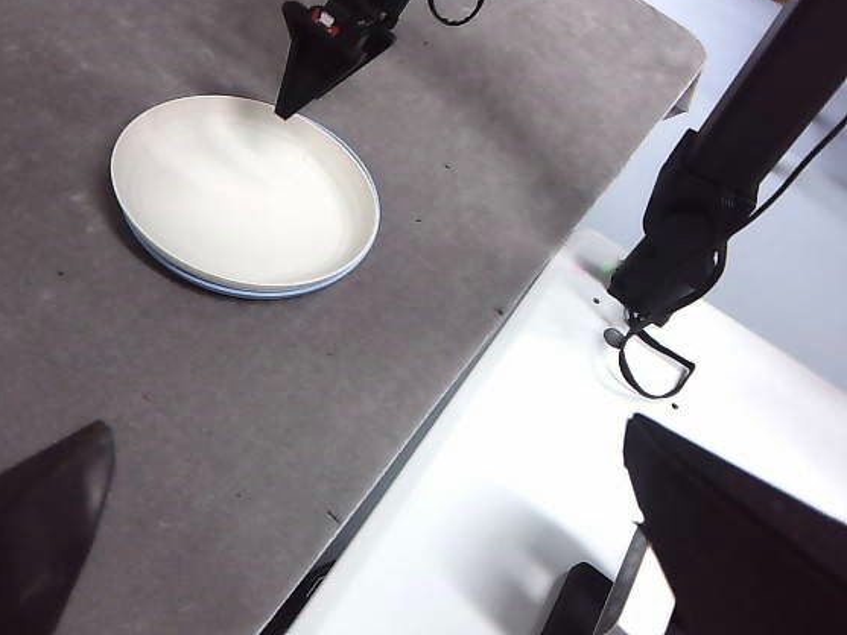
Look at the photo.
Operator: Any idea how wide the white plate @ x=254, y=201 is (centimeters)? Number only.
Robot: 20.2
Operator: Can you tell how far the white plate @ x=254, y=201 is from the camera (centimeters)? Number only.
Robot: 55.2
